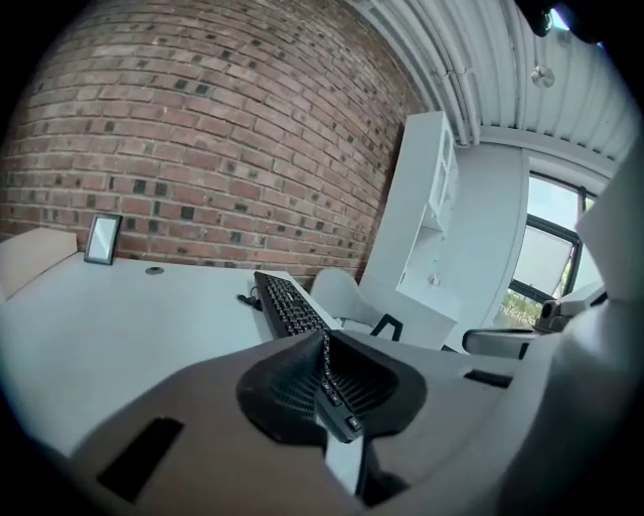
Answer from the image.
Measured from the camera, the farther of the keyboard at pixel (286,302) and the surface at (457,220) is the surface at (457,220).
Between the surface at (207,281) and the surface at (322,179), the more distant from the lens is the surface at (322,179).
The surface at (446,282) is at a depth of 139 cm.
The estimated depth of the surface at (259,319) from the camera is 33 cm.
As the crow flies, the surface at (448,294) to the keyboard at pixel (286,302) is 179 cm.
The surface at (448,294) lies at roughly 136 cm from the camera.
